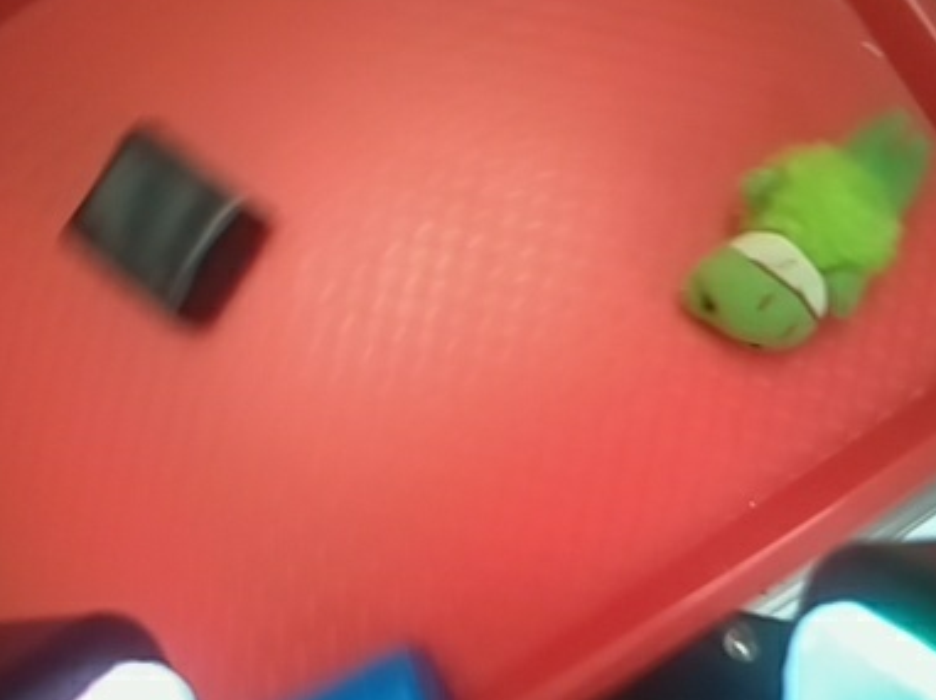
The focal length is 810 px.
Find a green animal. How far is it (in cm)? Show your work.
Position in the image: (824, 205)
Opposite edges: (747, 345), (872, 124)
Span in pixels = √((872 − 747)² + (345 − 124)²) = 254 px
Actual span ≈ 7.3 cm
Depth = focal length × actual span / span in pixels = 810 × 7.3 / 254 = 23.3 cm
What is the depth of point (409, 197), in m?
0.254
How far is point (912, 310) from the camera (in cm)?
24.7
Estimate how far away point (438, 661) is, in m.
0.247
